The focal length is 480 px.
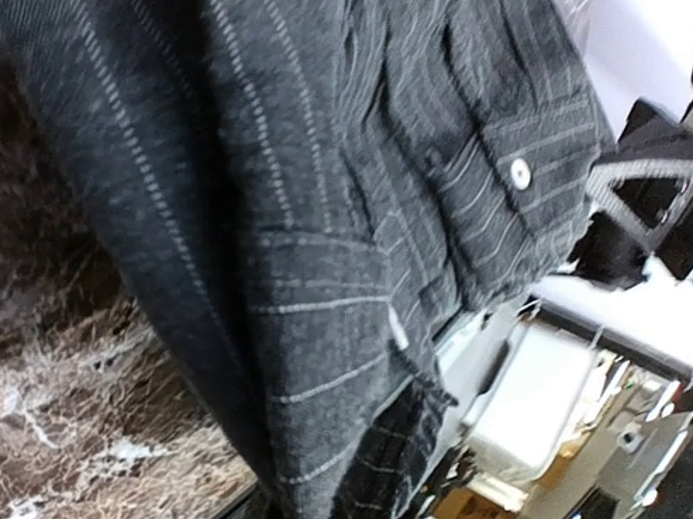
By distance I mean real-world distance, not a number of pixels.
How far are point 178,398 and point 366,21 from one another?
134 mm

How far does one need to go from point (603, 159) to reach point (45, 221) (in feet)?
0.741

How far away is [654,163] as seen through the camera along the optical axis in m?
0.205

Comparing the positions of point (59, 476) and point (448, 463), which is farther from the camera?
point (448, 463)

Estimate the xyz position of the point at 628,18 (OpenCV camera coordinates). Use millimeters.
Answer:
(422, -338, 563)

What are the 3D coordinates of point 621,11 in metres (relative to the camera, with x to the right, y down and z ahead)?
(0.412, -0.349, 0.564)

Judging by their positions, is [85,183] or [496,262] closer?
[85,183]

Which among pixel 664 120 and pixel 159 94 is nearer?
pixel 159 94

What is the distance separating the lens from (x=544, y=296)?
830 millimetres

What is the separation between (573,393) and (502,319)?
242 millimetres

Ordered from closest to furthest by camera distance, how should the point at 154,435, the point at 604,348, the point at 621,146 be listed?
the point at 154,435
the point at 621,146
the point at 604,348

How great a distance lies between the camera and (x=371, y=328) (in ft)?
0.256

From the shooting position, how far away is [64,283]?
95mm

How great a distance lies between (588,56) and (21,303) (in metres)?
0.764

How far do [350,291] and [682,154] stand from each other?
0.226 m

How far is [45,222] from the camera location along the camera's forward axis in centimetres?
8.6

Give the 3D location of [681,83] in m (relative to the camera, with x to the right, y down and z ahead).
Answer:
(0.497, -0.244, 0.560)

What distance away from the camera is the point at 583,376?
30.26 inches

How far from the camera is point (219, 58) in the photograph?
0.209 ft

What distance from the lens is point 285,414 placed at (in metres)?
0.066

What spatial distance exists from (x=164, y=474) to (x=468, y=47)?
0.678 ft

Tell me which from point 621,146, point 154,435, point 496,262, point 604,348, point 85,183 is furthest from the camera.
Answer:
point 604,348

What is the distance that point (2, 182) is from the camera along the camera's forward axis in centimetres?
7.4
